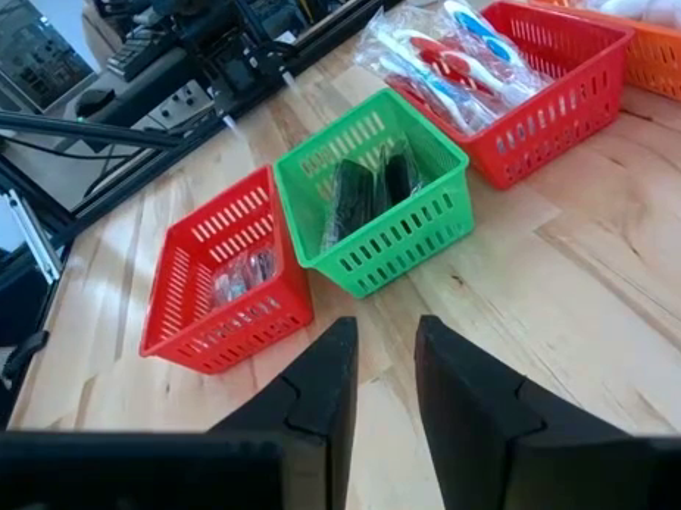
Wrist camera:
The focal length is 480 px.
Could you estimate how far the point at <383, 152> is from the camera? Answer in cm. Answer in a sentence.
The depth at the point at <383, 152> is 39.4 centimetres.

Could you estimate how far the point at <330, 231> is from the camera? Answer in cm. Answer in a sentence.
The depth at the point at <330, 231> is 32.8 centimetres.

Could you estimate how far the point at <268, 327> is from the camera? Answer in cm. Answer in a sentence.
The depth at the point at <268, 327> is 31.7 centimetres.

